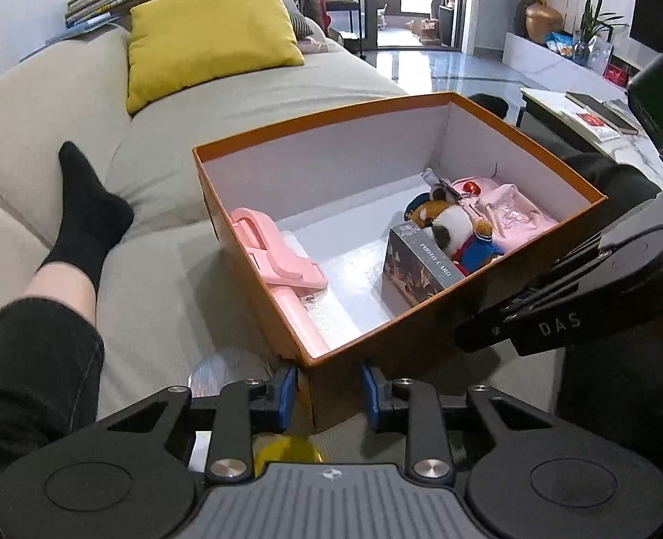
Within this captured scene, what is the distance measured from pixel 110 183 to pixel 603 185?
0.658 m

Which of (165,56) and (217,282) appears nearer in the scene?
(217,282)

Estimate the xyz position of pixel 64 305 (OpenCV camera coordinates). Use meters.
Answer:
(-0.225, 0.026, 0.226)

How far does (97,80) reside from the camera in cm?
52.1

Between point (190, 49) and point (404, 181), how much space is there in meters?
0.624

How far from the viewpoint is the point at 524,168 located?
298mm

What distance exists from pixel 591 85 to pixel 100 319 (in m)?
2.408

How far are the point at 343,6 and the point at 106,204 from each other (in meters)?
1.978

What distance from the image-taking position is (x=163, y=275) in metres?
0.317

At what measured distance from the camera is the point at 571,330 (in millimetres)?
128

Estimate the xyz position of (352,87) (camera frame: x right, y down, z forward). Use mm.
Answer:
(40, -350, 598)

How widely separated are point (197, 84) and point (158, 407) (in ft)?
2.550

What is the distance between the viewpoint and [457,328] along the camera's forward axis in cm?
20.3

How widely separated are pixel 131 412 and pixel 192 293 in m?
0.238

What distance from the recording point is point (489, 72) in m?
1.950

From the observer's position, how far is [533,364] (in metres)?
0.247

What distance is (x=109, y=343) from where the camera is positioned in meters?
0.268

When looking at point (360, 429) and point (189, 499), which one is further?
point (360, 429)

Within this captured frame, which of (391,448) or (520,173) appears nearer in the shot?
(391,448)

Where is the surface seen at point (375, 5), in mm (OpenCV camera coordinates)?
(297, -1810, 1842)

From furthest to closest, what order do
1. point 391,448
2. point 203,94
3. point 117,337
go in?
point 203,94 → point 117,337 → point 391,448

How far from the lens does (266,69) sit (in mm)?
677

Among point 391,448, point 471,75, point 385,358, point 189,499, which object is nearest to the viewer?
point 189,499
